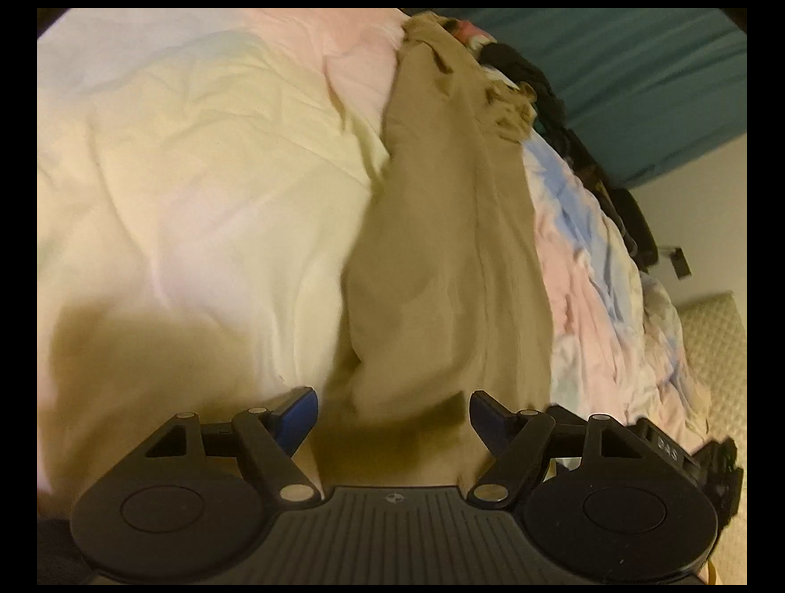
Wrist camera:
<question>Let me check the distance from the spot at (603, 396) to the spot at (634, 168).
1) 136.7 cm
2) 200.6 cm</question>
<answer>2</answer>
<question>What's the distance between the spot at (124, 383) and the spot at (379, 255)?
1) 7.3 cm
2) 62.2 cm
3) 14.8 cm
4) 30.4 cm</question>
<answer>3</answer>
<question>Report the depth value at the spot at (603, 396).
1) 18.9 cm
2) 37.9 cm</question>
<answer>2</answer>
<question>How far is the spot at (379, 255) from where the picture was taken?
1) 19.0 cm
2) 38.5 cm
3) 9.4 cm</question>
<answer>1</answer>
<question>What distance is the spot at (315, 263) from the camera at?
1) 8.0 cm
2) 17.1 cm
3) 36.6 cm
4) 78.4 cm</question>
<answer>2</answer>
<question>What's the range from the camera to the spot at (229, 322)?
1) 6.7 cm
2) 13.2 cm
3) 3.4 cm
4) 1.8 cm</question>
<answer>2</answer>
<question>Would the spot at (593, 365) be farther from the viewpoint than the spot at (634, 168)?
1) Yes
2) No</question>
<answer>2</answer>
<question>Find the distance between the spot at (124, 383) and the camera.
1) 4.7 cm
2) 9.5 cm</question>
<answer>2</answer>
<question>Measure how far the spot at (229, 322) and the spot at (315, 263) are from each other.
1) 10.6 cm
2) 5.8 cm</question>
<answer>2</answer>
